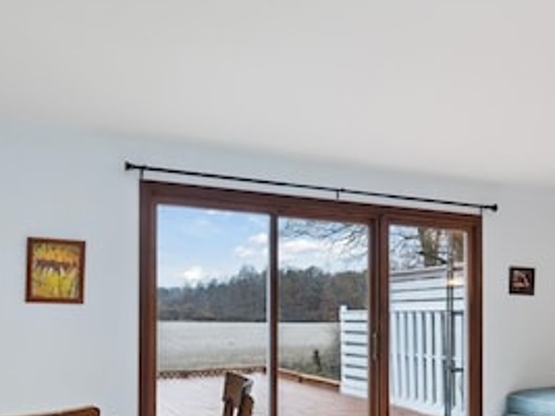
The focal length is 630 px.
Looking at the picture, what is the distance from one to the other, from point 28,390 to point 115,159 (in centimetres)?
158

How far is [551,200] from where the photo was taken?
5864 mm

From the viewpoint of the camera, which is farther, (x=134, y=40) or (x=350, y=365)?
(x=350, y=365)

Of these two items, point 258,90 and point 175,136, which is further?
point 175,136

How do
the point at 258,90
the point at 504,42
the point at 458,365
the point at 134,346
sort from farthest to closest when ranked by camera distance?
the point at 458,365 → the point at 134,346 → the point at 258,90 → the point at 504,42

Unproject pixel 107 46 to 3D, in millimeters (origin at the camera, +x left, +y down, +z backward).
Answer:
(741, -694, -3037)

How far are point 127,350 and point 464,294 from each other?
9.50 feet

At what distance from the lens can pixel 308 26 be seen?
273 cm

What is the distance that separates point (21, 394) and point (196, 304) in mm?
1243

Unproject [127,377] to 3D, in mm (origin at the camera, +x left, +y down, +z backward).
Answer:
(986, 1141, -4186)

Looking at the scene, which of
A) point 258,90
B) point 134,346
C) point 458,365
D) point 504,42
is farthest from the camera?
point 458,365

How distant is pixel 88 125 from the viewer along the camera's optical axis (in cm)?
424

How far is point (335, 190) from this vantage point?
4.97 meters

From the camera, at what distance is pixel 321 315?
487 centimetres

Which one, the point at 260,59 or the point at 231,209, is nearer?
the point at 260,59

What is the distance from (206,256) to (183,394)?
3.26 ft

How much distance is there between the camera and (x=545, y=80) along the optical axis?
3.16m

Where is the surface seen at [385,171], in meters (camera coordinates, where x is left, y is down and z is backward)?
(-0.90, -0.28, -5.14)

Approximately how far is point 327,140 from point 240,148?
66cm

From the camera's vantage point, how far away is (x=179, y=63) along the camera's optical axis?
3180mm

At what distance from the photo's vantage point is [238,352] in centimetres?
457

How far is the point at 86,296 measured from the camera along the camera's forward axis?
4181mm

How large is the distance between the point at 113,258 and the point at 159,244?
0.34 metres
